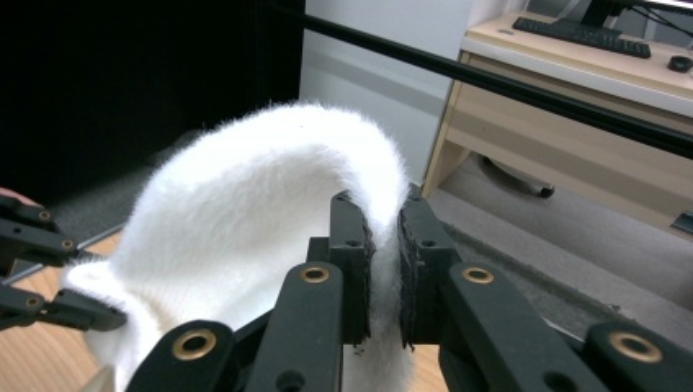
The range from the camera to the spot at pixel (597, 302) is 4.1 feet.
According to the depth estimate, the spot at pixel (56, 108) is 3.9 feet from the camera.
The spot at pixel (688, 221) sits 3.4 feet from the camera.
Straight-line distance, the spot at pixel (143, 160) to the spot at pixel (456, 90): 4.5 feet.
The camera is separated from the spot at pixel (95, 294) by 0.7 feet.
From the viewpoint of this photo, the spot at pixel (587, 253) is 4.7 feet away.
